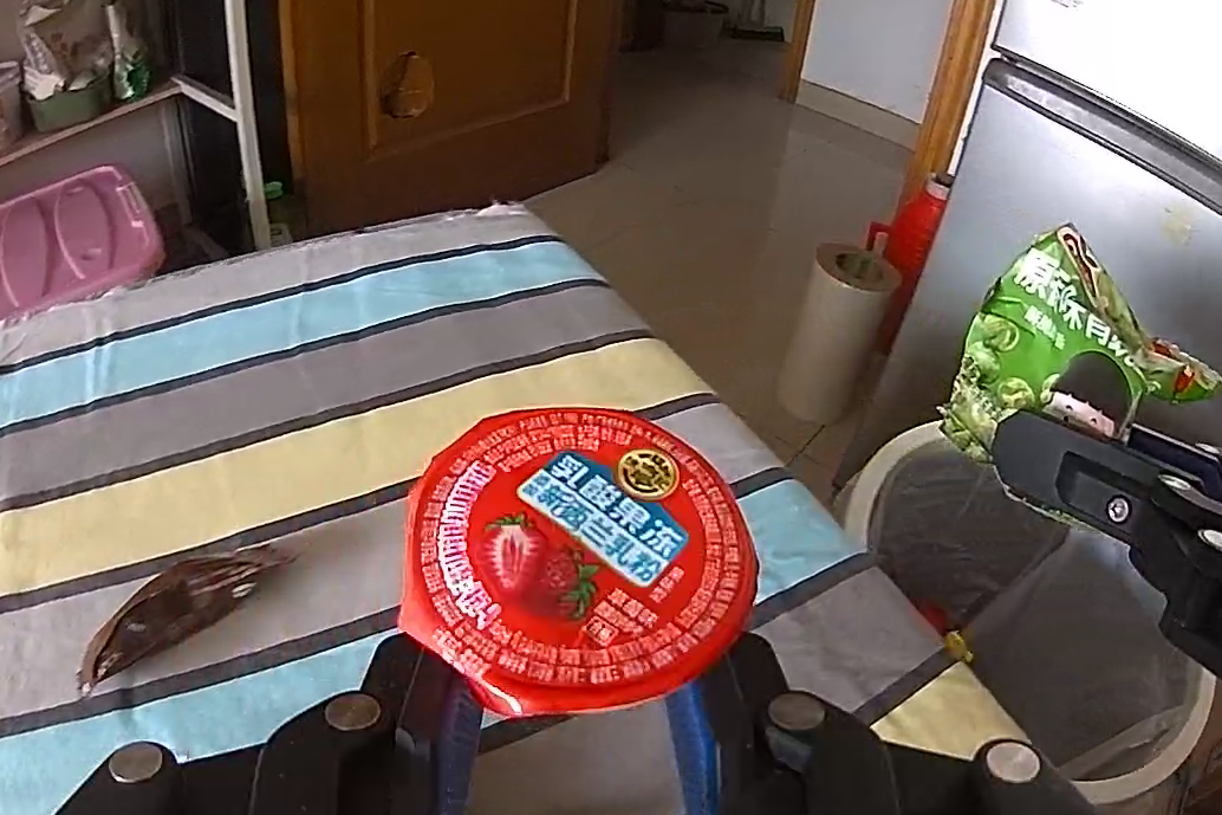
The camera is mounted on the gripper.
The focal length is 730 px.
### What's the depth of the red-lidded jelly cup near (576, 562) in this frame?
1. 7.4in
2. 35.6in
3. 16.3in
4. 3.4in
4.

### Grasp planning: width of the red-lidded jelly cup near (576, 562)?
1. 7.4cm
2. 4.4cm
2.

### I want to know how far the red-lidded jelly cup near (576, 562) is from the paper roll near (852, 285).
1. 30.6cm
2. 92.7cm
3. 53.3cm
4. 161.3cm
2.

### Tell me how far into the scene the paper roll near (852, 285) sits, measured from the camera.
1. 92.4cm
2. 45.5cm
1.

